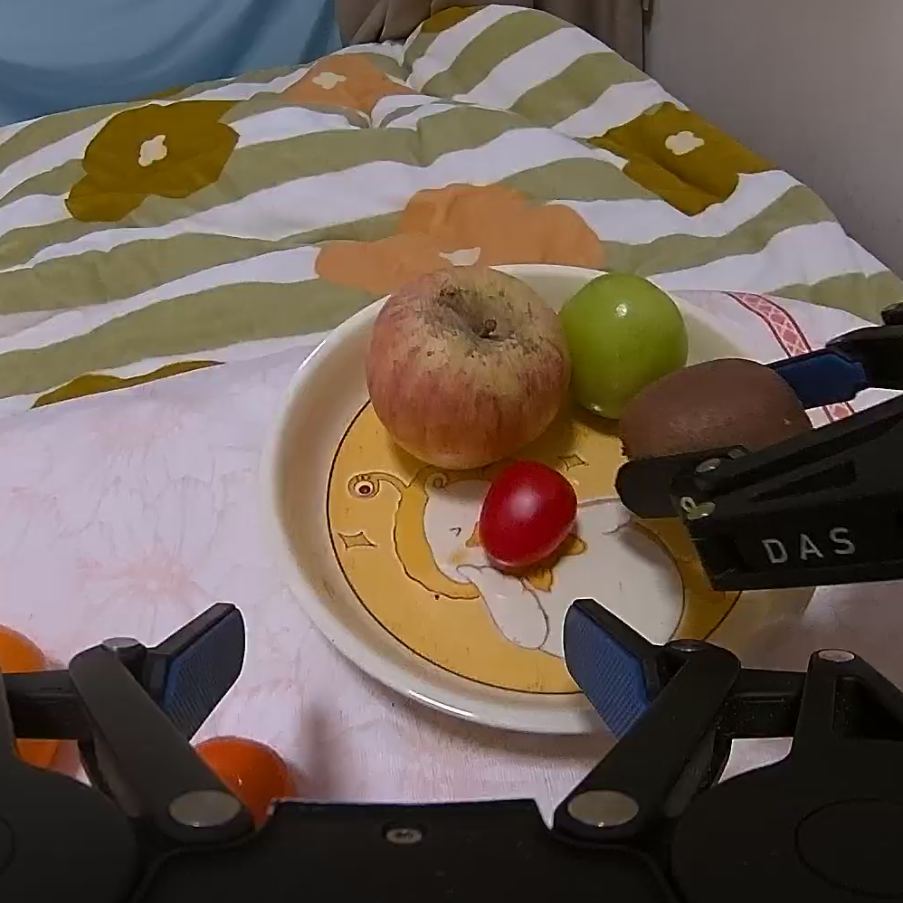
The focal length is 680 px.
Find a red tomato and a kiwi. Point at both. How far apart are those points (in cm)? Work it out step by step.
Red tomato: at (529, 509), depth ≈ 21.4 cm
Kiwi: at (715, 403), depth ≈ 18.8 cm
Difference in the image plane ≈ 6.3 cm
Depth difference = 21.4 - 18.8 = 2.6 cm
Distance = √(difference in the image plane² + depth difference²) = √(6.3² + 2.6²) = 6.8 cm
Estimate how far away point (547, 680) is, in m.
0.199
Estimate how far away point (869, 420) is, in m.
0.125
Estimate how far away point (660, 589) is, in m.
0.215
